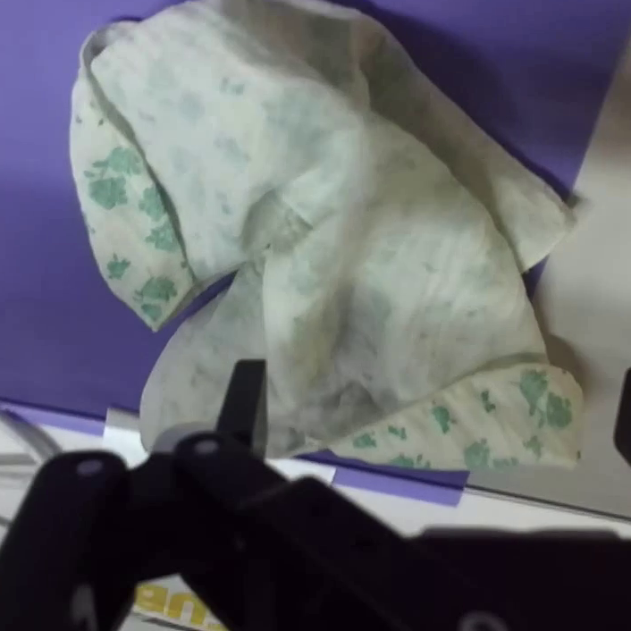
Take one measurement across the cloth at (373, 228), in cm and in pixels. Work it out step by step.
True size ≈ 19.2 cm
Edges: (91, 243), (571, 218)
Apparent size = √((571 - 91)² + (243 - 218)²) = 481 px
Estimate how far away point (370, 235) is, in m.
0.237
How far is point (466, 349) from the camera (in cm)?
27.8
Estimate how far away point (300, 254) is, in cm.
23.1
